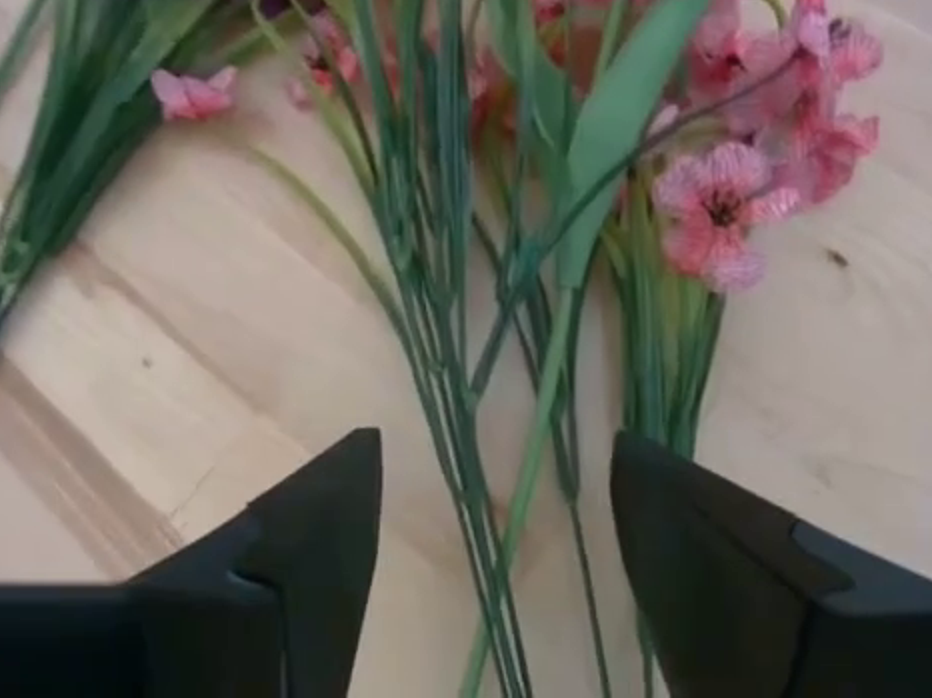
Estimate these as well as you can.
The side of the gripper that the green stem at <11, 61> is on is the left.
Along the gripper's pointing direction, the green stem at <11, 61> lies ahead of the fingertips by 6.9 inches.
According to the wrist camera, the green stem at <11, 61> sits relative to the claw's center line at 2.8 inches up.
